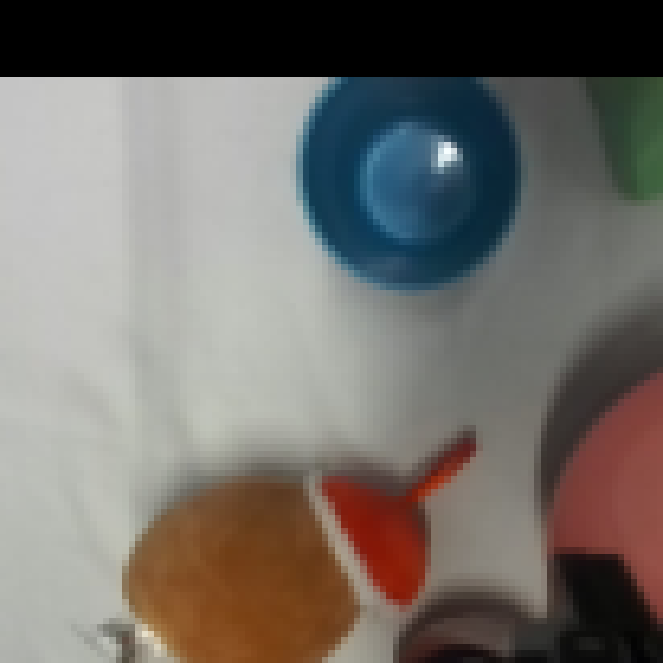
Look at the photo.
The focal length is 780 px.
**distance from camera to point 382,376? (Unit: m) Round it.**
I'd estimate 0.38 m.

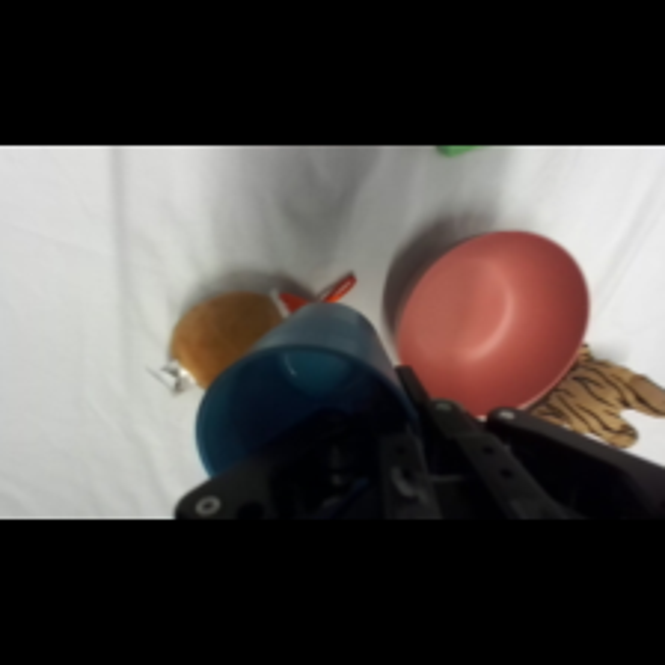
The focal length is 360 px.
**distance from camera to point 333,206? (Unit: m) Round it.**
I'd estimate 0.32 m.

